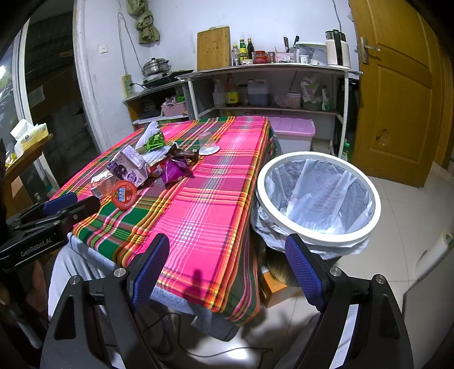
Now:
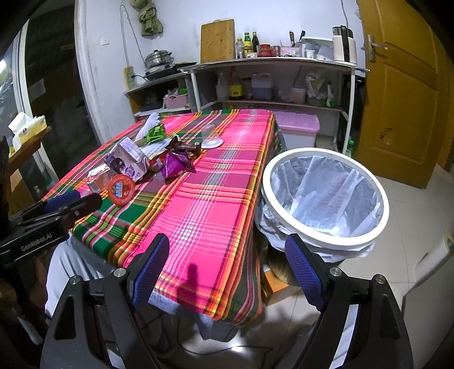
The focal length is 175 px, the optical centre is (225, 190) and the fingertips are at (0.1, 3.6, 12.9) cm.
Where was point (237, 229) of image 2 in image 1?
[233, 228]
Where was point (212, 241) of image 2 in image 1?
[209, 239]
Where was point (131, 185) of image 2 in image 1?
[133, 190]
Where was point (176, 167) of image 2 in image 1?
[175, 173]
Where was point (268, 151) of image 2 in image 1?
[263, 156]
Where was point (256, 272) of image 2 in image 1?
[254, 271]
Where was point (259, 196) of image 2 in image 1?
[254, 199]
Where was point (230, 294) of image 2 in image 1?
[227, 287]
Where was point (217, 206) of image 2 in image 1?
[215, 208]
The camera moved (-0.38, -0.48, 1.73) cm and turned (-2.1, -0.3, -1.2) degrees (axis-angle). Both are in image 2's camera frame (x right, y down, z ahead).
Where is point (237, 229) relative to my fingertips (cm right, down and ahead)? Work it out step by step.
Same point in image 1: (233, 228)
Lens distortion: small
Corrected for the turn = (233, 228) rotated by (2.1, 0.3, 1.2) degrees = (233, 222)
Shift in y = 222 - 229 = -7 px, too small to triangulate
Estimated depth ≈ 18.5 cm
Right of the camera = (x - centre x) · depth / focal length = (237 - 225) · 18.5 / 175 = 1.3 cm
Down from the camera = (y - centre y) · depth / focal length = (229 - 190) · 18.5 / 175 = 4.1 cm
From the fingertips = (right, down, depth) - fingertips = (1.3, 4.1, 18.5) - (0.1, 3.6, 12.9) = (1.2, 0.5, 5.6) cm
Would closing now pinch that exact spot? no
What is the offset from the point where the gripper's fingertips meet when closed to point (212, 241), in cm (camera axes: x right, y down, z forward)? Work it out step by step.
Same point in image 1: (209, 239)
Lens distortion: small
Corrected for the turn = (209, 239) rotated by (2.1, 0.3, 1.2) degrees = (209, 232)
Shift in y = 232 - 241 = -9 px, too small to triangulate
Estimated depth ≈ 17.7 cm
Right of the camera = (x - centre x) · depth / focal length = (212 - 225) · 17.7 / 175 = -1.3 cm
Down from the camera = (y - centre y) · depth / focal length = (241 - 190) · 17.7 / 175 = 5.2 cm
From the fingertips = (right, down, depth) - fingertips = (-1.3, 5.2, 17.7) - (0.1, 3.6, 12.9) = (-1.4, 1.6, 4.8) cm
Would closing now pinch that exact spot? no
